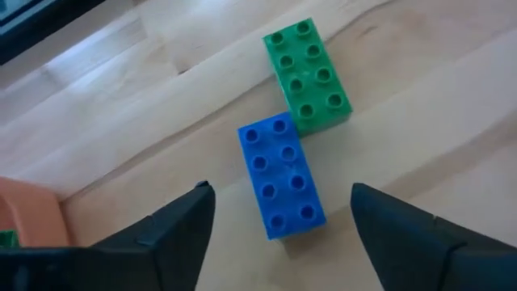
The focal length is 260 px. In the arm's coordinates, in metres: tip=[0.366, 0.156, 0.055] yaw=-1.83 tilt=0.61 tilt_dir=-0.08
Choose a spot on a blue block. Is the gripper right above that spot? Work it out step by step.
Blue block: pixel (281, 178)
Spot straight below the gripper: (287, 197)
Offset right in the image ≈ -0.003 m
Offset up in the image ≈ 0.010 m
Image right, in the arm's axes = (cos(yaw), sin(yaw)) = (cos(-1.83), sin(-1.83)) = (-0.256, -0.967)
Image up, in the arm's axes = (-sin(yaw), cos(yaw)) = (0.967, -0.256)
Move = offset right × image right + offset up × image up = -0.003 × (-0.256, -0.967) + 0.010 × (0.967, -0.256) = (0.010, 0.000) m
Goal = tip + move = (0.366, 0.156) + (0.010, 0.000) = (0.376, 0.156) m
Length of the move = √(0.010² + 0.000²) = 0.010 m
Lined up (within 0.02 m)? 0.010 < 0.02, so yes
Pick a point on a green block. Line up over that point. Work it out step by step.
Green block: pixel (308, 74)
Spot straight below the gripper: (287, 197)
Offset right in the image ≈ 0.014 m
Offset up in the image ≈ 0.068 m
Image right, in the arm's axes = (cos(yaw), sin(yaw)) = (cos(-1.83), sin(-1.83)) = (-0.256, -0.967)
Image up, in the arm's axes = (-sin(yaw), cos(yaw)) = (0.967, -0.256)
Move = offset right × image right + offset up × image up = 0.014 × (-0.256, -0.967) + 0.068 × (0.967, -0.256) = (0.062, -0.031) m
Goal = tip + move = (0.366, 0.156) + (0.062, -0.031) = (0.428, 0.125) m
Length of the move = √(0.062² + (-0.031)²) = 0.069 m
Lined up to begin with (within 0.02 m)? 0.069 ≥ 0.02, so no
